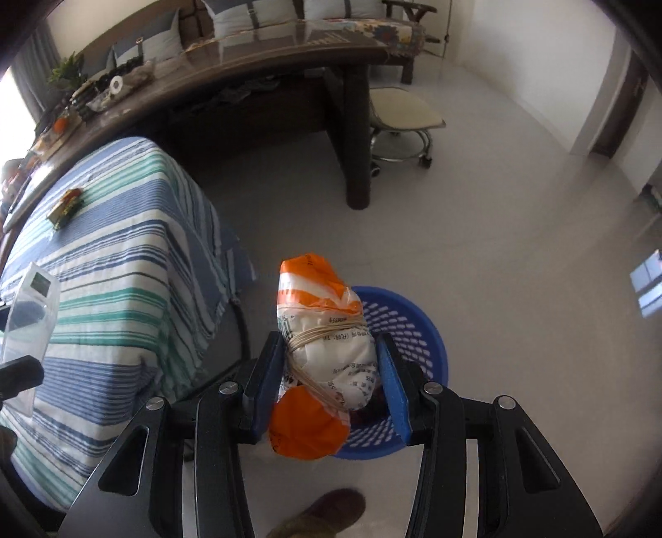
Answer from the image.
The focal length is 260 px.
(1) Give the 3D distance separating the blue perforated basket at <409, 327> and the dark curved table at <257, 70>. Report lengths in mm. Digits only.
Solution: 525
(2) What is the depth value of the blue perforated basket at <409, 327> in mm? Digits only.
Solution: 392
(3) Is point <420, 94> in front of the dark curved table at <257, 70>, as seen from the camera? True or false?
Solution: false
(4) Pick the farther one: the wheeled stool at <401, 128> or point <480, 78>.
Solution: point <480, 78>
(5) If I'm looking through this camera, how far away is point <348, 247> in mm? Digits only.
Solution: 696
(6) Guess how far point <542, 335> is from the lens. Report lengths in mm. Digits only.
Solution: 542
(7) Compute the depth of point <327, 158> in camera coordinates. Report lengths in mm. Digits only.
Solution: 870
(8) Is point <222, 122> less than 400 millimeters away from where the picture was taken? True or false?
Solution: false
